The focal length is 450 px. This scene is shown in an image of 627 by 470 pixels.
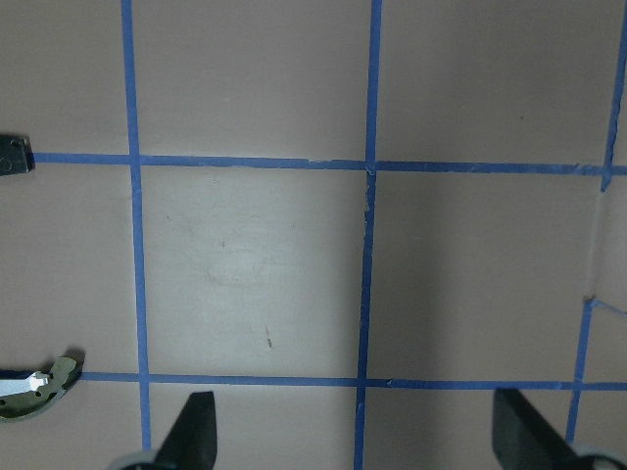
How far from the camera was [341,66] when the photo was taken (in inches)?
17.53

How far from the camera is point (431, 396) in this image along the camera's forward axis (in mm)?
508

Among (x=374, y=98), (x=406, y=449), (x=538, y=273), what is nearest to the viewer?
(x=374, y=98)

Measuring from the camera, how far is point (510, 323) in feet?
1.61

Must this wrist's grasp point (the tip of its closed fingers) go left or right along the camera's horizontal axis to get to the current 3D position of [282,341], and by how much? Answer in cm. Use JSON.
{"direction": "left", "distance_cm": 4.9}

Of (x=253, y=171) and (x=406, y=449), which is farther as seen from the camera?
(x=406, y=449)

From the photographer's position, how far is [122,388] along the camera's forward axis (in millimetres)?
507

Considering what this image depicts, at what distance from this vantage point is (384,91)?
1.475 feet

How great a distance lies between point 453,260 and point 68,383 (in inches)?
16.87

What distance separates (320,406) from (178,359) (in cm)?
16.6

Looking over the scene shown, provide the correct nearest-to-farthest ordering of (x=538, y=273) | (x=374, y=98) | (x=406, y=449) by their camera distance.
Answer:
(x=374, y=98) < (x=538, y=273) < (x=406, y=449)

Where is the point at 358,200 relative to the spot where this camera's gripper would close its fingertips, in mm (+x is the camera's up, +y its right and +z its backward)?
(95, 31, -309)

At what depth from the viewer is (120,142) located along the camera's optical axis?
1.505ft

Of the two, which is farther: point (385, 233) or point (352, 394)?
point (352, 394)

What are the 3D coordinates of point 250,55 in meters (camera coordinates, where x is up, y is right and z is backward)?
(0.177, -0.064, -0.444)

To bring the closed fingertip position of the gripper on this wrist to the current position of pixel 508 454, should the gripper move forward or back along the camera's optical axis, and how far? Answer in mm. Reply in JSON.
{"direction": "back", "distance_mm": 26}

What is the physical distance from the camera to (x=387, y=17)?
437 millimetres

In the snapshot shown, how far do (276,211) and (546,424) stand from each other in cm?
37.3

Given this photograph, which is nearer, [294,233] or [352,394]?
[294,233]

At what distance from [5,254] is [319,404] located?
14.77 inches

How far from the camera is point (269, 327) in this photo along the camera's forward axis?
19.45 inches

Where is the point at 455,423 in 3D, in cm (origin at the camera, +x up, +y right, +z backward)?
(-21.1, 15.7, -51.4)

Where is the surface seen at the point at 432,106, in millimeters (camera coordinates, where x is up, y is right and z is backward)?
(130, 116, -452)

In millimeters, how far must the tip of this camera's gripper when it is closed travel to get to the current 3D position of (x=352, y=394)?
368

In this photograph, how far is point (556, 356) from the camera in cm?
50.0

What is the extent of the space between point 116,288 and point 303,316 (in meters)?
0.20

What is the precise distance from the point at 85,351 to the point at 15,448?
0.504 ft
